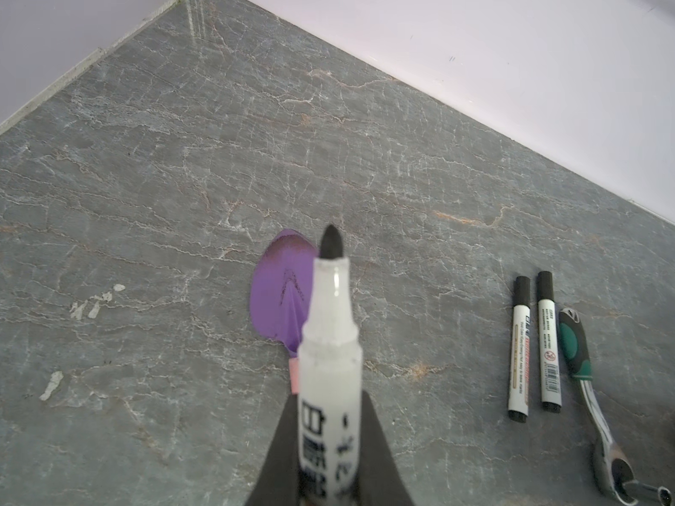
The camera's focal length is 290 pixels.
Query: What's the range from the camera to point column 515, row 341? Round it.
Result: Maybe 30 centimeters.
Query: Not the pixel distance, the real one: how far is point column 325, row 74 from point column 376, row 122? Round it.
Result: Around 10 centimeters.
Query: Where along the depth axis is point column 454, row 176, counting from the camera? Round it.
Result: Somewhere near 38 centimeters.
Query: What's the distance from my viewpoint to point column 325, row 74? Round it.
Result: 39 centimeters from the camera.
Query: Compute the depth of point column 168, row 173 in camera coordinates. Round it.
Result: Looks like 26 centimeters.
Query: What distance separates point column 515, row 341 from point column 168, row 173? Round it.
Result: Best guess: 37 centimeters.
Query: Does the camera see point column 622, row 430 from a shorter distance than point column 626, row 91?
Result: Yes.
